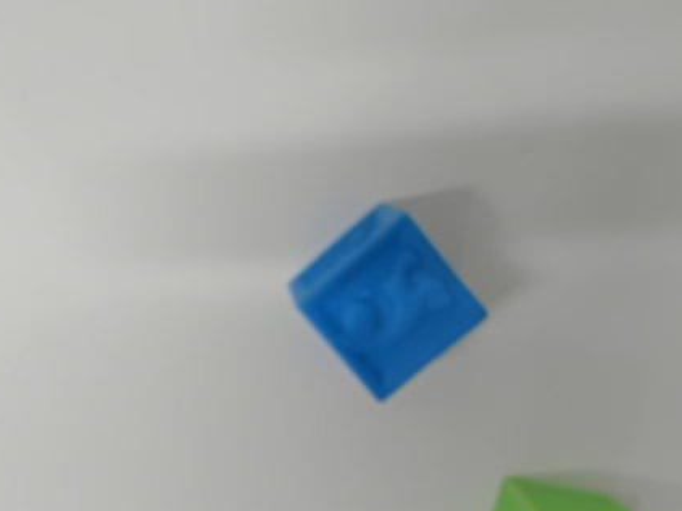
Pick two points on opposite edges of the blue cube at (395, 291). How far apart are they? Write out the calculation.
True size ≈ 5.3 cm
Edges: (333, 344), (439, 255)
Apparent size = sqrt((439 - 333)^2 + (344 - 255)^2) = 138 px
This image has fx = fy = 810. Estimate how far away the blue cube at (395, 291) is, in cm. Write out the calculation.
Depth = focal length * true size / apparent size = 810 * 5.3 / 138 = 31.1 cm
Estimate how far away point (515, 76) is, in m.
0.343
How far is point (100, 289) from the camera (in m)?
0.363
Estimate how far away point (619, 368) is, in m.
0.375
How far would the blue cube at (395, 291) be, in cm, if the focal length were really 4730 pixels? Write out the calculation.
Depth = focal length * true size / apparent size = 4730 * 5.3 / 138 = 181.7 cm
